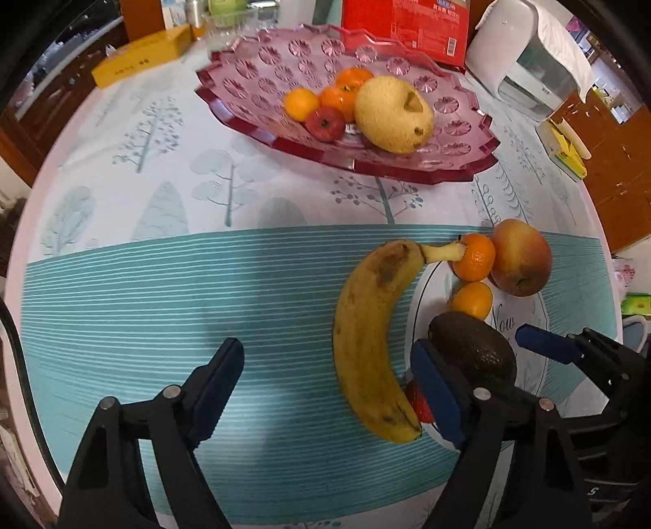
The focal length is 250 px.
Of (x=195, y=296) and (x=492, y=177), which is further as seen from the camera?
(x=492, y=177)

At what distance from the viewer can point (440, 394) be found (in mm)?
78

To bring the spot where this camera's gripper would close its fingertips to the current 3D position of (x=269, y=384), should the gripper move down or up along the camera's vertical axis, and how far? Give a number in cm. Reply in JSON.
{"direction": "down", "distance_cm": 3.5}

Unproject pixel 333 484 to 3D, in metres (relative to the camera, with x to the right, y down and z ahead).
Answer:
(0.007, 0.150, 0.133)

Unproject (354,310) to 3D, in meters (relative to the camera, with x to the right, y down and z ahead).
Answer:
(0.018, 0.020, 0.143)

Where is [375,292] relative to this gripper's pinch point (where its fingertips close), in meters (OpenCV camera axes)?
(0.031, -0.025, 0.014)

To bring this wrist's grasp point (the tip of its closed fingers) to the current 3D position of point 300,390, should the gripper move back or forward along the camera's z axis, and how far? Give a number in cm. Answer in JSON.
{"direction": "forward", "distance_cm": 2.0}

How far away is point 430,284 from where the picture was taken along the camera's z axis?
187 mm

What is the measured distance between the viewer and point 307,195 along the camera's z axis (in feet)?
0.628

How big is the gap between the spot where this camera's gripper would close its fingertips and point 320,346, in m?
0.033

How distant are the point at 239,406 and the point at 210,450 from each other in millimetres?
43

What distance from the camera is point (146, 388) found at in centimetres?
13.1

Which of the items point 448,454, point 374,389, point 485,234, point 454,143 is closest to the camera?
point 374,389

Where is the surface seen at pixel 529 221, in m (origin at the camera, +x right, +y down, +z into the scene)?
(0.265, -0.070, 0.237)

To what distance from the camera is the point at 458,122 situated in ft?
0.636

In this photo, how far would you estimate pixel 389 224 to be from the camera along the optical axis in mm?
196

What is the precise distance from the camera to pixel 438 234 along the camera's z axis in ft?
0.662

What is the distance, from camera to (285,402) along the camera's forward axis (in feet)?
0.483

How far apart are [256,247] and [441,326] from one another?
0.137 m

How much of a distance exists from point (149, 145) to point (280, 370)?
249mm

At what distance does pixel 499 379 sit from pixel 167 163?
11.81 inches

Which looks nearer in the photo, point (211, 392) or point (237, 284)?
point (211, 392)

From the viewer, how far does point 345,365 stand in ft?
0.443

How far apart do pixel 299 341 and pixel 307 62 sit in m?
0.300

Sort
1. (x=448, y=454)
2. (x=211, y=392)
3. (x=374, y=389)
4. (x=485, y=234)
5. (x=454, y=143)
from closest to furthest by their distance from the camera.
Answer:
(x=211, y=392), (x=374, y=389), (x=448, y=454), (x=454, y=143), (x=485, y=234)

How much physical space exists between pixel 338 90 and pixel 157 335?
25.4cm

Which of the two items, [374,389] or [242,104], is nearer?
[374,389]
